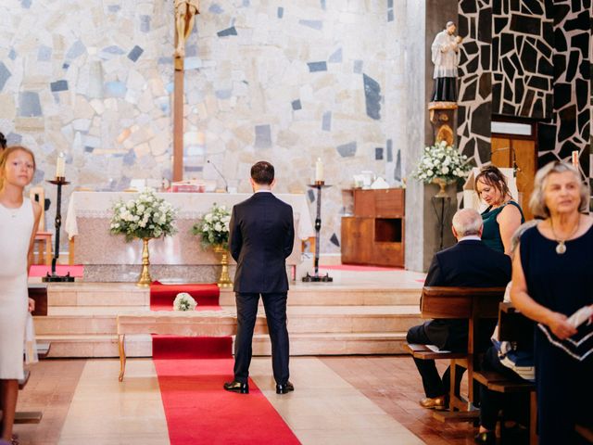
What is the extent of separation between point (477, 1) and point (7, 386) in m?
9.62

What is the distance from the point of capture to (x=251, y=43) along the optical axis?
1266cm

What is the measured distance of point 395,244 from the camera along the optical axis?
11883mm

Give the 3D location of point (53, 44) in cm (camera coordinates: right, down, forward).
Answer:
(-377, -276, 1198)

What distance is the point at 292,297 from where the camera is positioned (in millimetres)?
8344

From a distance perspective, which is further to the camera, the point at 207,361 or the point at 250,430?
the point at 207,361

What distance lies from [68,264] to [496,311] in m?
8.24

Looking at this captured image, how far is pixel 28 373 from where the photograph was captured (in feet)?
14.5

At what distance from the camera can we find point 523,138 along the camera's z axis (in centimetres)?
1276

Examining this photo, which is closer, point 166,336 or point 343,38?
point 166,336

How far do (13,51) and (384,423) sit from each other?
30.6ft

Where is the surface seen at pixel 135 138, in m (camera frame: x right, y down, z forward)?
(-2.54, -1.33, 12.23)

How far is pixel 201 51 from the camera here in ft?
40.8

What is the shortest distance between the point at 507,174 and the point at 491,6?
3337mm

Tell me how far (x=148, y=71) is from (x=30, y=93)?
6.02 feet

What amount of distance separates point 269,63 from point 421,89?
2.82m

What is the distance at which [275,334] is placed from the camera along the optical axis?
226 inches

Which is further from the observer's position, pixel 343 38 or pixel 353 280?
pixel 343 38

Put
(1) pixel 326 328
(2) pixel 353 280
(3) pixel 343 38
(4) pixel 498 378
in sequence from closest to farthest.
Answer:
(4) pixel 498 378 < (1) pixel 326 328 < (2) pixel 353 280 < (3) pixel 343 38

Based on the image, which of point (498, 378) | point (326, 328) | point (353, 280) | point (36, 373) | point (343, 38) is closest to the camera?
point (498, 378)

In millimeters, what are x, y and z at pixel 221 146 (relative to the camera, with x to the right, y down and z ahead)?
(-1204, -1234, 12500)

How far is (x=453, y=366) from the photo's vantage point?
17.1ft

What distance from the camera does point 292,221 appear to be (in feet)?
19.1
